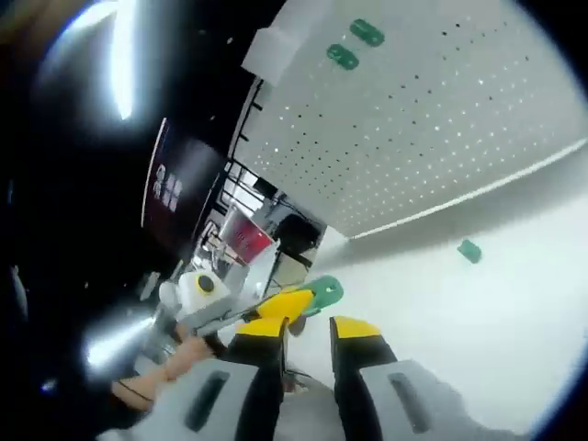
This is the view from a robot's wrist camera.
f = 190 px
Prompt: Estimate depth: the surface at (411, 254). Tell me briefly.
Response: The surface at (411, 254) is at a depth of 334 millimetres.

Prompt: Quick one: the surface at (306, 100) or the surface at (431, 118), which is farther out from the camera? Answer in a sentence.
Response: Of the two, the surface at (431, 118) and the surface at (306, 100), the farther is the surface at (306, 100).

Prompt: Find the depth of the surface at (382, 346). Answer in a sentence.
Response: Measured from the camera, the surface at (382, 346) is 64 millimetres away.

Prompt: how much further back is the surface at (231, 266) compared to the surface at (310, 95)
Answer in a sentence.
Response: Relative to the camera, the surface at (231, 266) is deeper than the surface at (310, 95) by 4296 millimetres.

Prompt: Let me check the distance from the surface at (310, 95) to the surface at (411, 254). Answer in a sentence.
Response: The distance from the surface at (310, 95) to the surface at (411, 254) is 331 millimetres.

